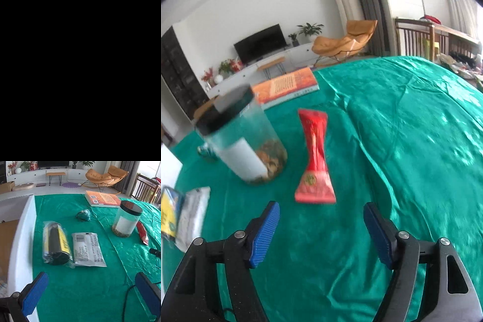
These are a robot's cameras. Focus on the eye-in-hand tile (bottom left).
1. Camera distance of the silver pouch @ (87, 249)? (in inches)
11 in
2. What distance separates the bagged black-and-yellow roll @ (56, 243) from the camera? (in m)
0.23 m
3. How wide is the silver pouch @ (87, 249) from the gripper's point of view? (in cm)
8 cm
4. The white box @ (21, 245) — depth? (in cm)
17 cm
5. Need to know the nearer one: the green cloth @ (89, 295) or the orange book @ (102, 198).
the green cloth
